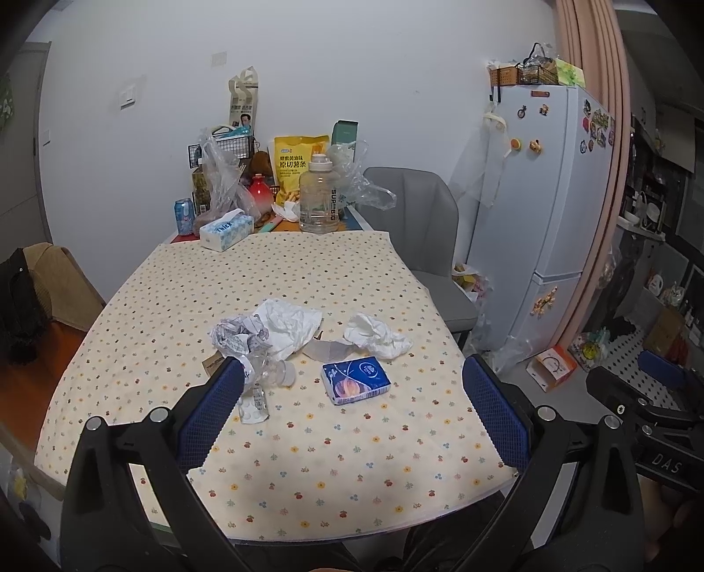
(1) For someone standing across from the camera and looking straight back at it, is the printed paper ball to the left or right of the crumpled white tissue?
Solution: right
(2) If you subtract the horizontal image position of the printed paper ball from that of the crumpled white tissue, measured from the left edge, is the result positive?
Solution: yes
